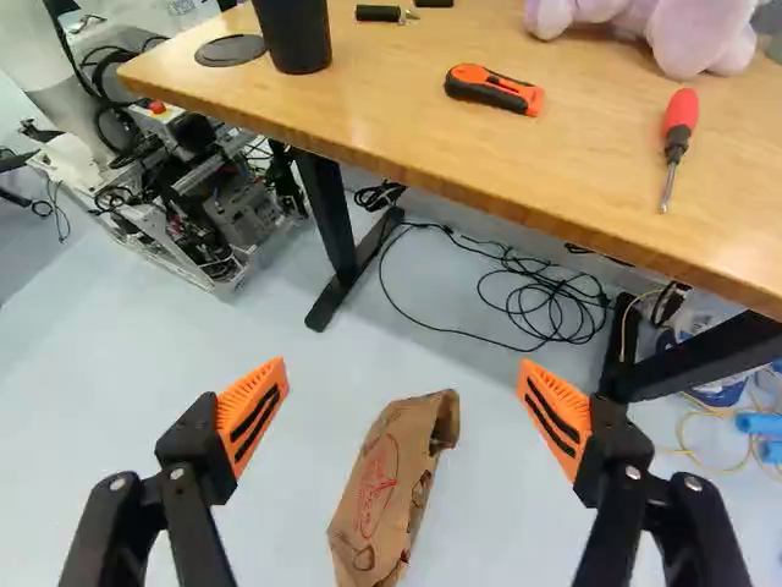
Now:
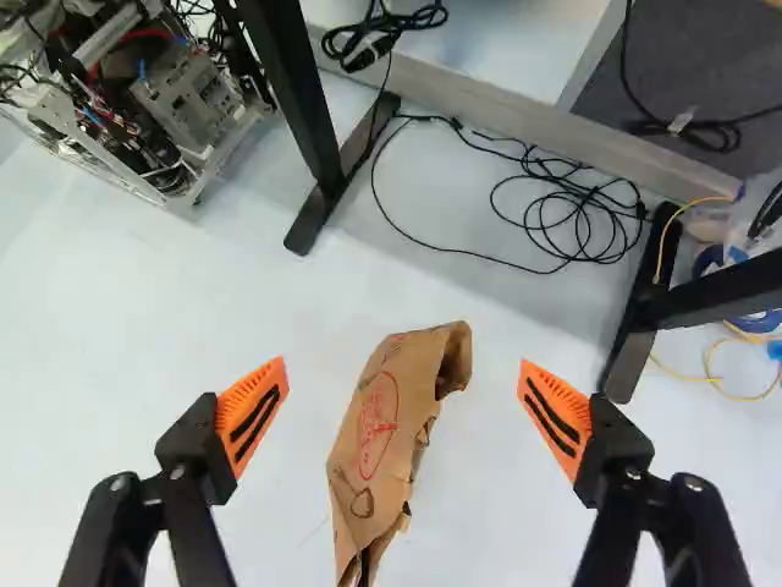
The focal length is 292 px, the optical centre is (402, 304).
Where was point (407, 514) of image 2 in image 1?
[405, 562]
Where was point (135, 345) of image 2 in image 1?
[162, 408]
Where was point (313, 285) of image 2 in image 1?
[326, 358]
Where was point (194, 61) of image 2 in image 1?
[254, 188]
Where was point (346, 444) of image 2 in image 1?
[348, 508]
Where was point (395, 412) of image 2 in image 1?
[395, 469]
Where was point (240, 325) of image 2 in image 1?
hidden
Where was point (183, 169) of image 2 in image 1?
[232, 262]
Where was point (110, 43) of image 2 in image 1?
[201, 178]
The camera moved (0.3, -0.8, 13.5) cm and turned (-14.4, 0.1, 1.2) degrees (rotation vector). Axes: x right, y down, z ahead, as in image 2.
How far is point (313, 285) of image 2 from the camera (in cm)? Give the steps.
In image 1: (326, 358)
Lens distortion: small
Without the rotation = (326, 358) rotated by (14.4, -0.1, -1.2) degrees = (327, 286)
Disparity in x = 327 - 313 = 14 px
Pixels from centre = 327 - 402 = -75 px
Depth = (focal length × move right - pixels from centre × move ahead) / disparity = (292 × 0.3 - (-75) × 13.5) / 14 = (87.6 - (-1012.5)) / 14 = 1100.1 / 14 = 78.6 cm
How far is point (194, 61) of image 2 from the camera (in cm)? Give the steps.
In image 1: (254, 188)
Lens distortion: too large to triangulate
Estimated depth ≈ 63.9 cm
